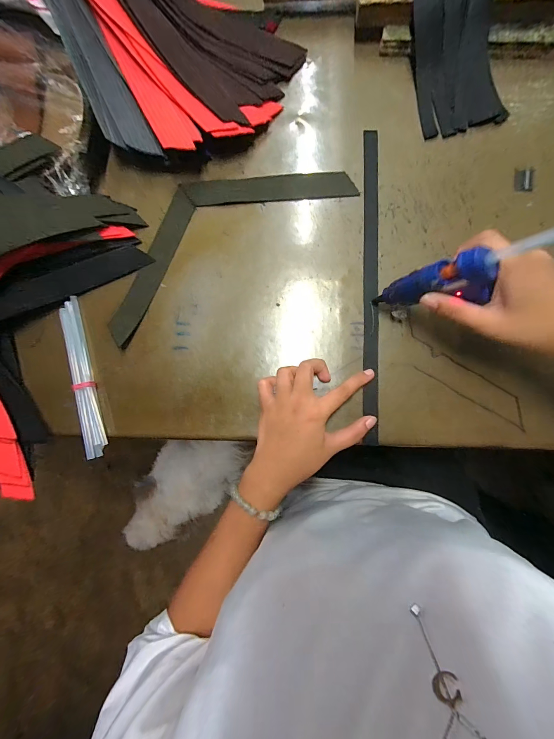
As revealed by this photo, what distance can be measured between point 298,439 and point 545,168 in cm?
41.5

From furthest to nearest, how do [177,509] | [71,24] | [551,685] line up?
1. [177,509]
2. [71,24]
3. [551,685]

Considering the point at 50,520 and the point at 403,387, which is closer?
the point at 403,387

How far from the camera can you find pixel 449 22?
0.332 metres

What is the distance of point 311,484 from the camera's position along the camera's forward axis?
1.444 ft

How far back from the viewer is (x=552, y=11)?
0.340 m

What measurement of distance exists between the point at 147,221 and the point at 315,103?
254 mm

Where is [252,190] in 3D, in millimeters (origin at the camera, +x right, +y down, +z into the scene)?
(-31, -219, 369)

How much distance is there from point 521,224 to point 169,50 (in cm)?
42.6

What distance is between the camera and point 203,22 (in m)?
0.350

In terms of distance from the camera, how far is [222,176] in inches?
14.68

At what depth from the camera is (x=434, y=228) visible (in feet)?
1.142

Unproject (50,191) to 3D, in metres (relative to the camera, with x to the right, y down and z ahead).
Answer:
(-0.257, -0.203, 0.343)

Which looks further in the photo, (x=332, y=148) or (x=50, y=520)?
(x=50, y=520)

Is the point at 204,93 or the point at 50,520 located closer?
the point at 204,93

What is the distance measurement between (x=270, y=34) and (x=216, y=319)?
371 mm

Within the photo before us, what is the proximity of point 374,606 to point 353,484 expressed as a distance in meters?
0.242

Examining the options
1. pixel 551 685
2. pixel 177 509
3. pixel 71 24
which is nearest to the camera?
pixel 551 685

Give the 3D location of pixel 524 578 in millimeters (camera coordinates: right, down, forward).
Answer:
(166, 140, 202)

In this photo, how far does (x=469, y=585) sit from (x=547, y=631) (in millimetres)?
40

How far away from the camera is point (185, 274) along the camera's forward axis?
0.363 meters

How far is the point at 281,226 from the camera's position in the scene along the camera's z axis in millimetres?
359

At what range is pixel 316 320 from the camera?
0.349 m
